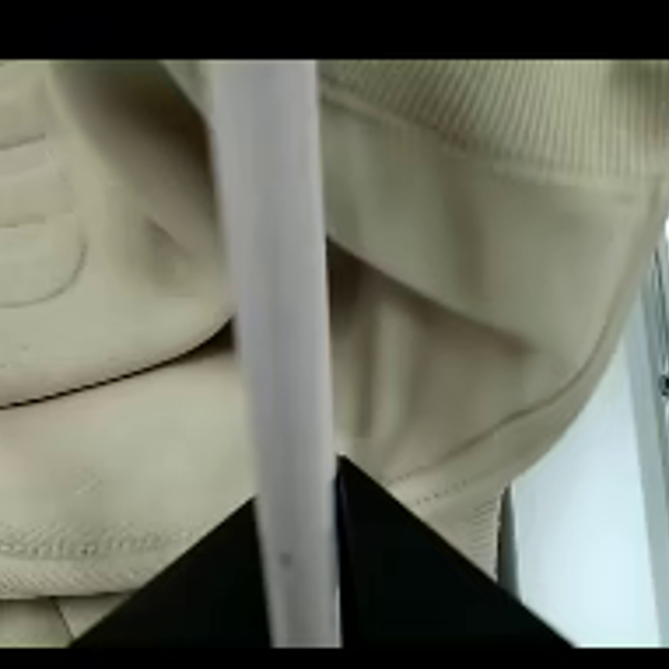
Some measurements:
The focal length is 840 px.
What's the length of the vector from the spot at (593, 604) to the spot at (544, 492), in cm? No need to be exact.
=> around 5 centimeters
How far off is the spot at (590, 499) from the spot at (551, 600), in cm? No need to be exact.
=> around 4 centimeters
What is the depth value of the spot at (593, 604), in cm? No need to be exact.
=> around 33 centimeters
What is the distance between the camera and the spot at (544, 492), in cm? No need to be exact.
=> around 33 centimeters
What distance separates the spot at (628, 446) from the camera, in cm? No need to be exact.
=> around 34 centimeters
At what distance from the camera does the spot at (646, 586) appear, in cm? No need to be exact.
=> around 33 centimeters
